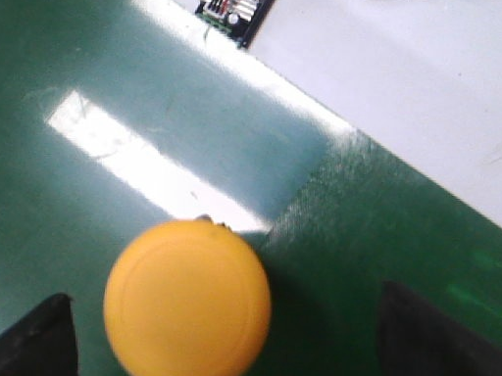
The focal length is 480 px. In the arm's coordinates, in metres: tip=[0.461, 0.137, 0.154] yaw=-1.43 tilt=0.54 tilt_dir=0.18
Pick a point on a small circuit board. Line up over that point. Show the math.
Small circuit board: at (236, 0)
Spot straight below the gripper: (233, 326)
Error right in the picture ≈ 0.003 m
Error up in the picture ≈ 0.156 m
Picture right, in the arm's axes = (cos(yaw), sin(yaw)) = (cos(-1.43), sin(-1.43)) = (0.140, -0.990)
Picture up, in the arm's axes = (-sin(yaw), cos(yaw)) = (0.990, 0.140)
Move = error right * picture right + error up * picture up = 0.003 * (0.140, -0.990) + 0.156 * (0.990, 0.140) = (0.155, 0.019) m
Target = tip + move = (0.461, 0.137) + (0.155, 0.019) = (0.616, 0.156) m
Length of the move = sqrt(0.155^2 + 0.019^2) = 0.156 m
Lined up already (within 0.02 m)? 0.156 >= 0.02, so no
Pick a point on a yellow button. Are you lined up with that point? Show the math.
Yellow button: at (188, 294)
Spot straight below the gripper: (233, 326)
Error right in the picture ≈ -0.010 m
Error up in the picture ≈ 0.007 m
Picture right, in the arm's axes = (cos(yaw), sin(yaw)) = (cos(-1.43), sin(-1.43)) = (0.140, -0.990)
Picture up, in the arm's axes = (-sin(yaw), cos(yaw)) = (0.990, 0.140)
Move = error right * picture right + error up * picture up = -0.010 * (0.140, -0.990) + 0.007 * (0.990, 0.140) = (0.006, 0.011) m
Target = tip + move = (0.461, 0.137) + (0.006, 0.011) = (0.467, 0.148) m
Length of the move = sqrt(0.006^2 + 0.011^2) = 0.013 m
Lined up (within 0.02 m)? 0.013 < 0.02, so yes
